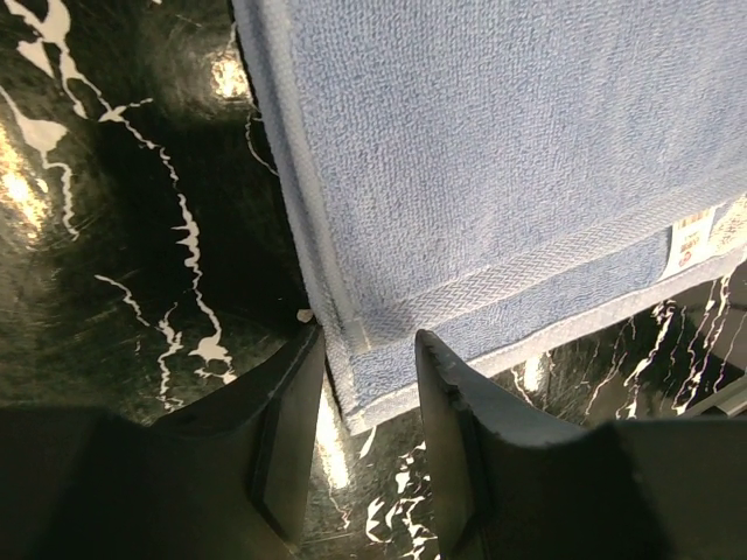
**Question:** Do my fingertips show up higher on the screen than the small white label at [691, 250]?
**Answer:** no

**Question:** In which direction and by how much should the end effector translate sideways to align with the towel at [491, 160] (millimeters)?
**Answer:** right 39

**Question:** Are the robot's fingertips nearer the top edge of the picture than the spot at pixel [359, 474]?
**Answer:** yes

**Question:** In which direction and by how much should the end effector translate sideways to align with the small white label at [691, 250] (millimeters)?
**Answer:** right 158

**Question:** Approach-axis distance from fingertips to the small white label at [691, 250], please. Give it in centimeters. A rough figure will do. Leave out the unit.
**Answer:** 8

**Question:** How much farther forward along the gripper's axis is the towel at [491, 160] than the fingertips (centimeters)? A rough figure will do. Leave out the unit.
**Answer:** 4

